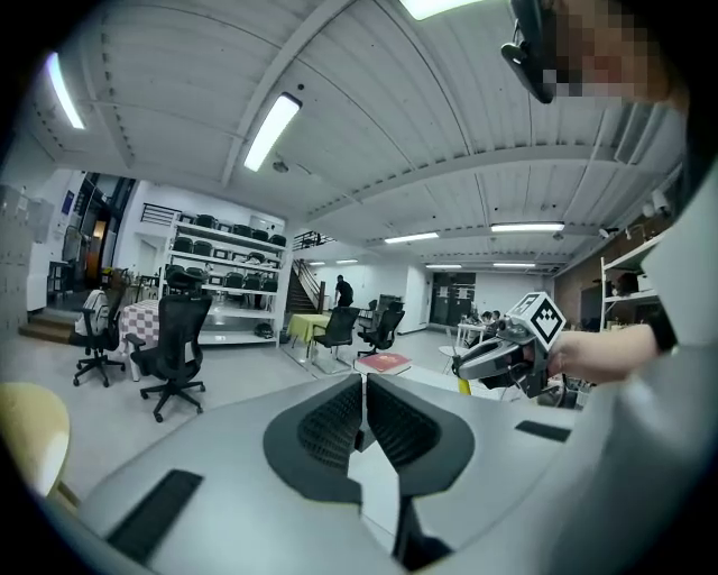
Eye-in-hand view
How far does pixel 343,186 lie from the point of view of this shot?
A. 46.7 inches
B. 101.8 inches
B.

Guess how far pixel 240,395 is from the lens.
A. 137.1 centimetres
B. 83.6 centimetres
A.

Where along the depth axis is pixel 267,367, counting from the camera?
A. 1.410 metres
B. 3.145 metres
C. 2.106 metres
C.

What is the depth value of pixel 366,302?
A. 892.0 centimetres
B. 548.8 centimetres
B.

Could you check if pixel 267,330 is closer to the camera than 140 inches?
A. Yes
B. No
A.

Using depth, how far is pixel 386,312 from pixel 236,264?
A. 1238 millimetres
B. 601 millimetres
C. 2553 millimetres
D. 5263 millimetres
C.

